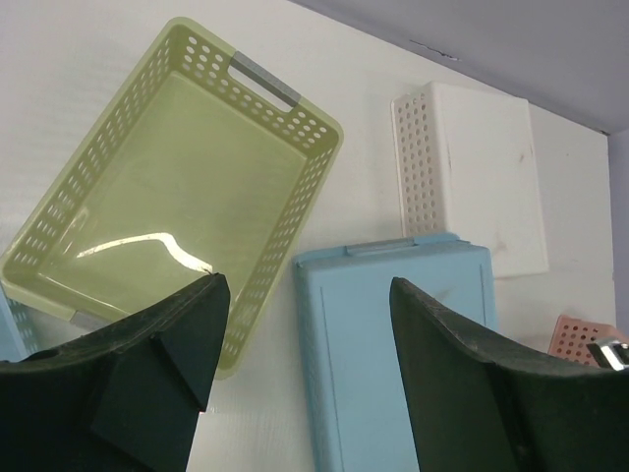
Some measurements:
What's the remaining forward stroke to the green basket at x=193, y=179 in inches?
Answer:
9.7 in
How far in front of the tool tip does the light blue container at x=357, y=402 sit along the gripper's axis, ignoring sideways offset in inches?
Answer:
1.2 in
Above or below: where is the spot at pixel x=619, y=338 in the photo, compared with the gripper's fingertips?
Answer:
below
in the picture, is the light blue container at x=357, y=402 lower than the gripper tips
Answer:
yes
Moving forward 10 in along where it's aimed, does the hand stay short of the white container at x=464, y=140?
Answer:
yes
